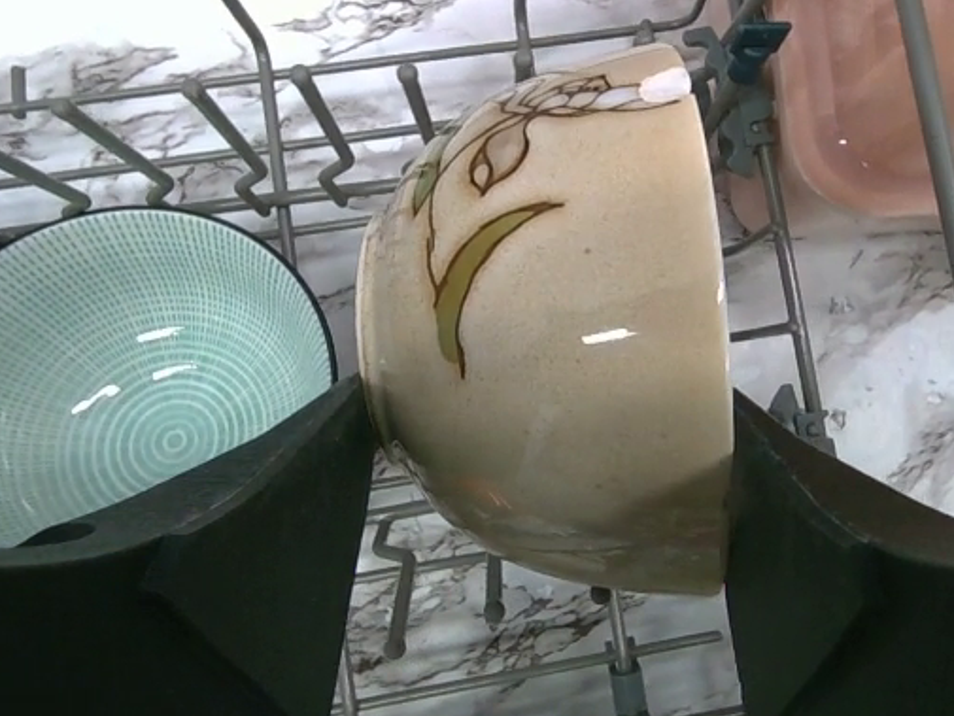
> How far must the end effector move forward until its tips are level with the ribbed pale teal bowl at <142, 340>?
2.4 inches
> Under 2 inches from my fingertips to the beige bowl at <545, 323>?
yes
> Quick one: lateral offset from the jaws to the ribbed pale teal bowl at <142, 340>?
left: 5.2 inches
